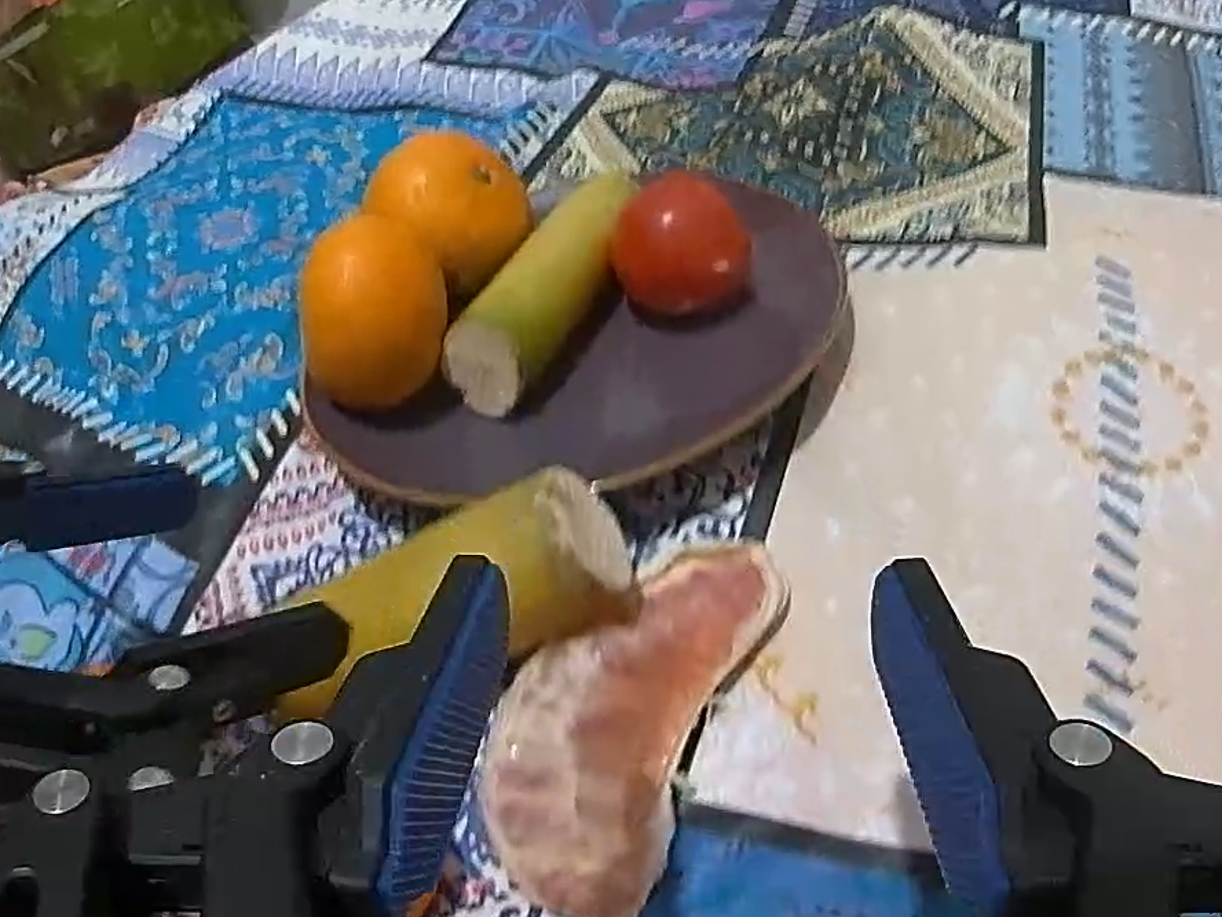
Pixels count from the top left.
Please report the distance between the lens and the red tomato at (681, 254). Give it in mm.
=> 278
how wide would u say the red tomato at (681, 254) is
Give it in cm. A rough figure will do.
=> 5
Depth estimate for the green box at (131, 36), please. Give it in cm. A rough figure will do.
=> 119
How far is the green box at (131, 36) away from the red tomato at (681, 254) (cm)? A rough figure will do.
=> 145
